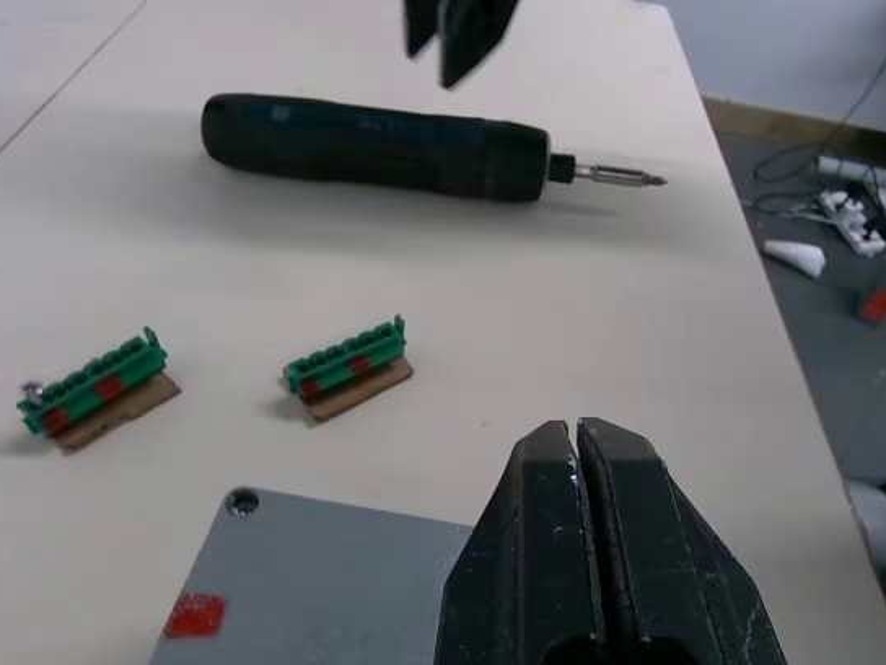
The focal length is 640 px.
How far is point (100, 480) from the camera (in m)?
0.20
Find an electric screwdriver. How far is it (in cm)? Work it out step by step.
Position in the image: (263, 134)
Edges: (202, 127), (662, 178)
Span in pixels = √((662 − 202)² + (178 − 127)²) = 463 px
Actual span ≈ 23.1 cm
Depth = focal length × actual span / span in pixels = 640 × 23.1 / 463 = 31.9 cm
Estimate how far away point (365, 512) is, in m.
0.14
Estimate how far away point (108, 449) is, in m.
0.20
